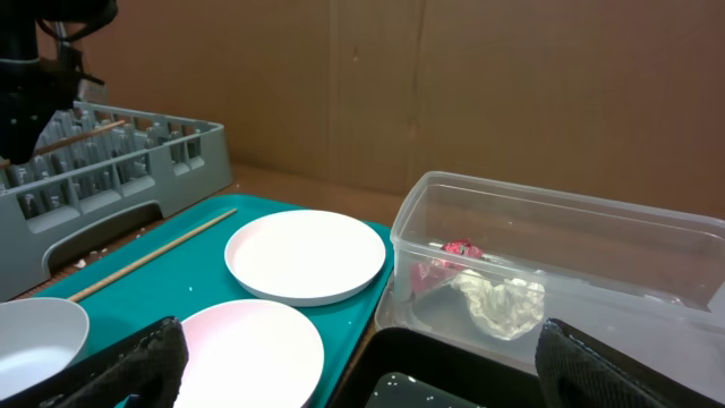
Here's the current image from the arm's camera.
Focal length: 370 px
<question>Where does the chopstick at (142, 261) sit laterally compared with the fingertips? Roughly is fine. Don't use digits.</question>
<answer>Left twenty-five centimetres</answer>
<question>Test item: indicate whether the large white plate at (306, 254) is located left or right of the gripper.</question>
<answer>Left</answer>
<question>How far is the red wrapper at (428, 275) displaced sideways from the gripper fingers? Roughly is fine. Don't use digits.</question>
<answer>Right six centimetres</answer>
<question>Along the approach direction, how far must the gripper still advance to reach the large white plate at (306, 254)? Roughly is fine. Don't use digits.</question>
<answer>Thirty-one centimetres</answer>
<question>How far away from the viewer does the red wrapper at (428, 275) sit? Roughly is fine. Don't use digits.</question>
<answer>Thirty-one centimetres</answer>
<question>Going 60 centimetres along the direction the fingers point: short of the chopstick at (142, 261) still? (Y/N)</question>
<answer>N</answer>
